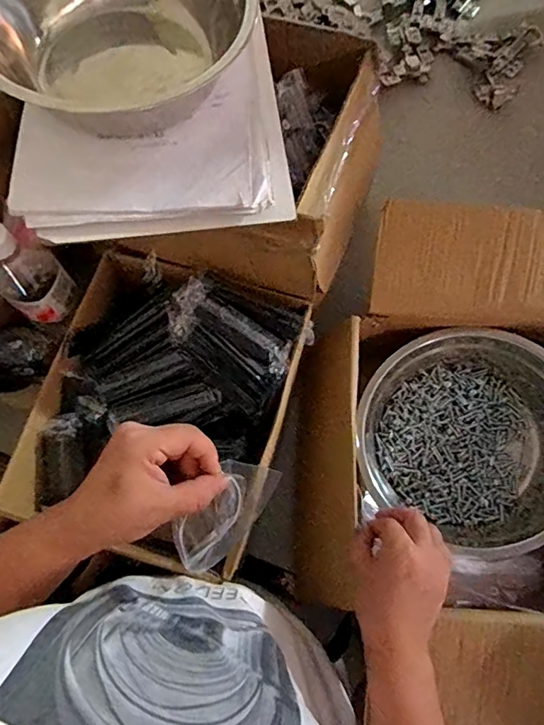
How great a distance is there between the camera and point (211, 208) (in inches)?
17.23

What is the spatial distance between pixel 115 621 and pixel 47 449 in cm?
27.1

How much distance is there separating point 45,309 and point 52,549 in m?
0.29

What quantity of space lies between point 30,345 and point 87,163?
26.1cm

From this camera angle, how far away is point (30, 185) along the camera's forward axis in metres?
0.45

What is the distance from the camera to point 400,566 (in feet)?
1.29

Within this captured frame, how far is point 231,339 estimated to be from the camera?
54.1 cm

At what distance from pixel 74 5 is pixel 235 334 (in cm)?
34.6

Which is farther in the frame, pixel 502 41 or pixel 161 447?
pixel 502 41

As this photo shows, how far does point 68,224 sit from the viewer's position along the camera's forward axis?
436 millimetres

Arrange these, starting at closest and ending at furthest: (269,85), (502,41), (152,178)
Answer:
(152,178) → (269,85) → (502,41)

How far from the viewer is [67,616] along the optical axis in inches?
11.87

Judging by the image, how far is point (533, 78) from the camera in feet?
2.67

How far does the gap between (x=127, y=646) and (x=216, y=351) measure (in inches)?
12.41

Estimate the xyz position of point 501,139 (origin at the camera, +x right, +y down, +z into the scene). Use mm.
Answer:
(364, -353, 783)

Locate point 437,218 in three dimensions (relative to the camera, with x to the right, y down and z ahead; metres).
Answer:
(0.179, -0.155, 0.532)

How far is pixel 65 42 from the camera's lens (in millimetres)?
542

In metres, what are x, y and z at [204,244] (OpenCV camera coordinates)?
(-0.075, -0.132, 0.564)

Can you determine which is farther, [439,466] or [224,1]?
[439,466]

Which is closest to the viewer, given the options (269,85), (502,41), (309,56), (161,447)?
(161,447)

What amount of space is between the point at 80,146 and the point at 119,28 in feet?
0.51

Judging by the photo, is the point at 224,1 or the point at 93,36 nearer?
the point at 224,1
